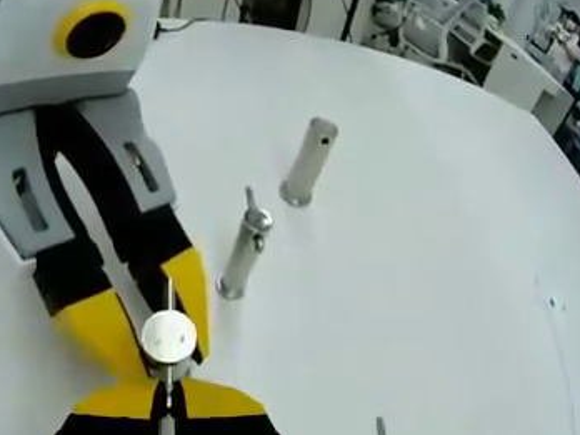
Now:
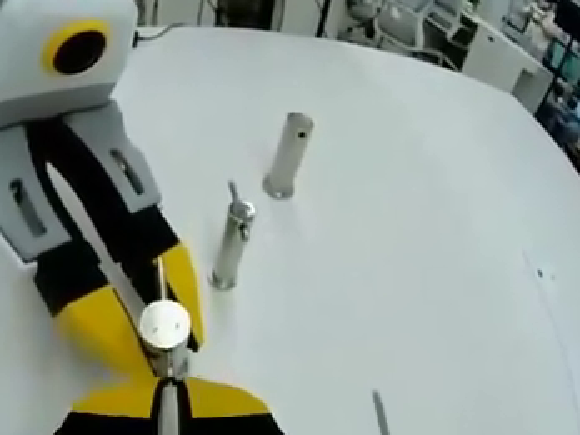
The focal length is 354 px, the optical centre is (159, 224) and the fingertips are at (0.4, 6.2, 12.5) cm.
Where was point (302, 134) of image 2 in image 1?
[325, 141]
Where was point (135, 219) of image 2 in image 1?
[146, 218]
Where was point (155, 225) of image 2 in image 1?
[167, 226]
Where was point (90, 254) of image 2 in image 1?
[94, 254]
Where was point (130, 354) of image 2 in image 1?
[130, 362]
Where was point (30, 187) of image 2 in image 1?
[34, 178]
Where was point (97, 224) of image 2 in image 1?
[106, 220]
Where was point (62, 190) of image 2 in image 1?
[69, 183]
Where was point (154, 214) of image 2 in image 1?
[166, 214]
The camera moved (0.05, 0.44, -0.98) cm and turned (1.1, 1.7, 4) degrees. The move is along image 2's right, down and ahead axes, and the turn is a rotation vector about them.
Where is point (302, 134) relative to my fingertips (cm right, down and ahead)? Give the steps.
Match in image 1: (325, 141)
Lens distortion: too large to triangulate
Depth ~ 21.8 cm
Right of the camera ~ 9.5 cm
Down from the camera ~ -6.0 cm
Offset = (right, down, depth) - fingertips = (9.5, -6.0, 21.8) - (0.4, 6.2, 12.5) = (9.1, -12.2, 9.3) cm
Is that point where the fingertips would close? no
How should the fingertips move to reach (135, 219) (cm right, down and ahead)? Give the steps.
Match in image 1: (146, 218)
Lens distortion: small
With the camera's turn undone = (146, 218) rotated by (-1.1, -1.7, -4) degrees = (135, 226)
Parallax in y = 226 - 219 = 7 px, too small to triangulate
Depth ~ 16.0 cm
Right of the camera = (x - centre x) * depth / focal length = (135 - 159) * 16.0 / 354 = -1.1 cm
Down from the camera = (y - centre y) * depth / focal length = (219 - 224) * 16.0 / 354 = -0.2 cm
Offset = (right, down, depth) - fingertips = (-1.1, -0.2, 16.0) - (0.4, 6.2, 12.5) = (-1.5, -6.4, 3.5) cm
Is that point where the fingertips would close? no
